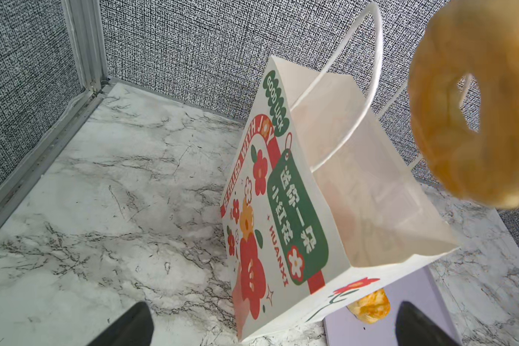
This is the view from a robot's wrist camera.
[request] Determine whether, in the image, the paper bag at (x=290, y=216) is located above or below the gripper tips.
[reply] Above.
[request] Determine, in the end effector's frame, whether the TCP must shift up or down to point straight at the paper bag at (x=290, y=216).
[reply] Down.
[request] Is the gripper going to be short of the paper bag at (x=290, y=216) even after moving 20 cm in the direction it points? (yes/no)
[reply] No.
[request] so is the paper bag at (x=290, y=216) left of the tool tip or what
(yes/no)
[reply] No.
